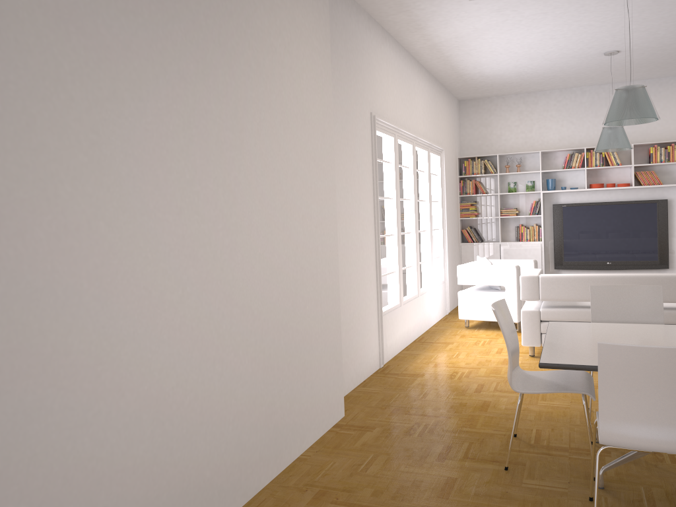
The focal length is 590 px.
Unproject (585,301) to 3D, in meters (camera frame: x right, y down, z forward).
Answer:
(2.44, 0.59, 5.75)

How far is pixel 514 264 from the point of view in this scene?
815 cm

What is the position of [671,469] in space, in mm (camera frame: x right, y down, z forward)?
(1883, 1291, 3309)

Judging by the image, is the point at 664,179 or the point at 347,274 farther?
the point at 664,179

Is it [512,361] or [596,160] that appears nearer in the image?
[512,361]

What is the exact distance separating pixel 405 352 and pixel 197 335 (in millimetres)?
4062

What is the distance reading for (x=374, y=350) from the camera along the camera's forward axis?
5.68m

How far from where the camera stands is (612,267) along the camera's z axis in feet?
30.6

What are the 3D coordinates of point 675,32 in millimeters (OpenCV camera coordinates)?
(3902, -2410, 6764)

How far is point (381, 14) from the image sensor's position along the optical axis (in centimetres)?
580

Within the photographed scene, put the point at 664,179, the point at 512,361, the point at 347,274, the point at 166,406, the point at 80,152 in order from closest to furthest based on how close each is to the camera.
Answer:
the point at 80,152, the point at 166,406, the point at 512,361, the point at 347,274, the point at 664,179

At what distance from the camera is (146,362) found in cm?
241

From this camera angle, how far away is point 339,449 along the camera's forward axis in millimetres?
3791

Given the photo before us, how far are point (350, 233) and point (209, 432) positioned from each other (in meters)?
2.64

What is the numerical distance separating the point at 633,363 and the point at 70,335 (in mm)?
2195

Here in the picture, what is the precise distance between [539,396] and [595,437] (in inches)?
72.8

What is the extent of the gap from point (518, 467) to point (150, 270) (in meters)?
2.40

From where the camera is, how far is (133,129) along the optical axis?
2.37m

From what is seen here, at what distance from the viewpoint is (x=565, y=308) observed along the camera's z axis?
5843 mm

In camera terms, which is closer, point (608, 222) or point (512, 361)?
point (512, 361)

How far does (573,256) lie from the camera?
9515mm

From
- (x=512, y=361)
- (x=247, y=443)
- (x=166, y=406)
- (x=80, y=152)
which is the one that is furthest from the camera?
(x=512, y=361)

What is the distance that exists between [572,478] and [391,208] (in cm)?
370
